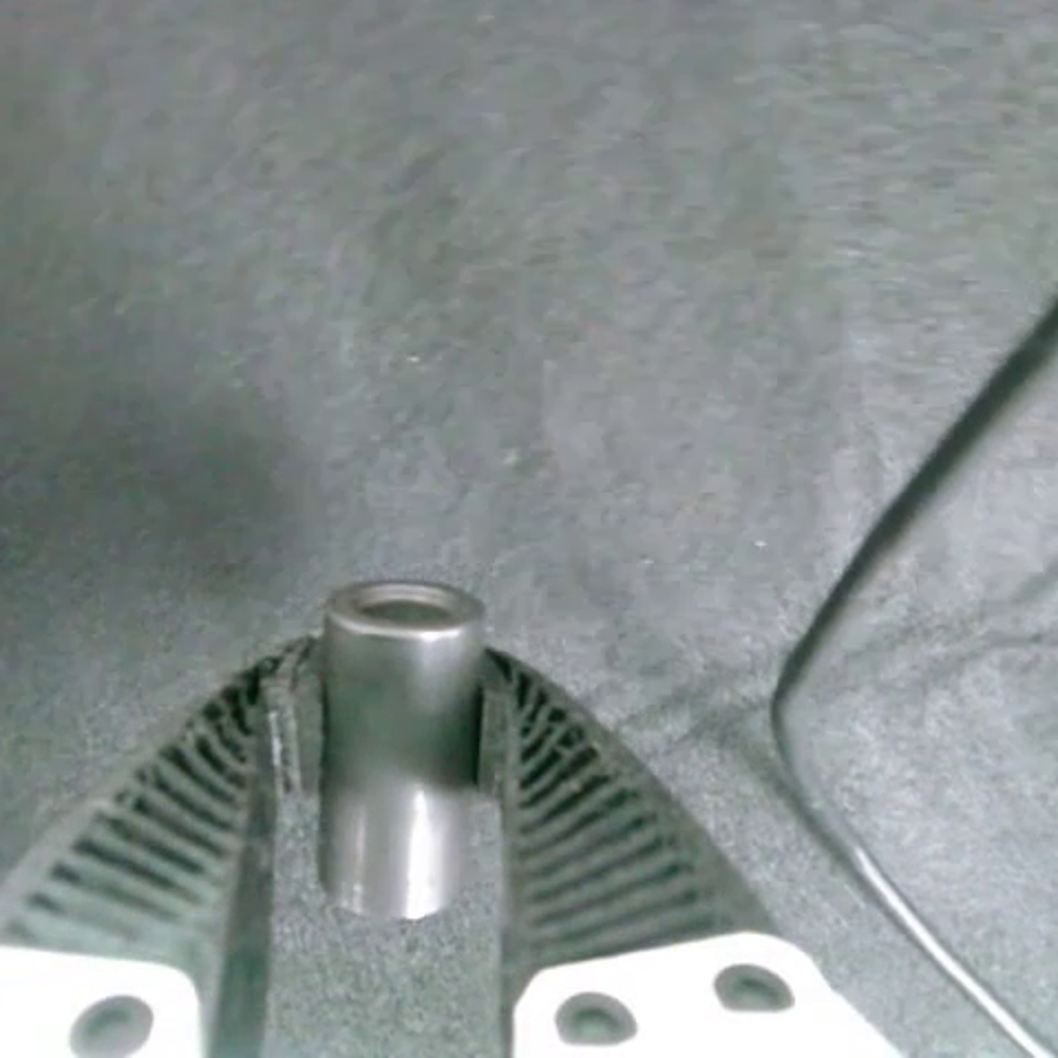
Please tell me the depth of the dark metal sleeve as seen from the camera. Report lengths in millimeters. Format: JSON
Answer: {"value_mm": 115}
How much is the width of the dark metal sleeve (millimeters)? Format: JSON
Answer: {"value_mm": 19}
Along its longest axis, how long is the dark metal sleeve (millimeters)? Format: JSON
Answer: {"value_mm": 41}
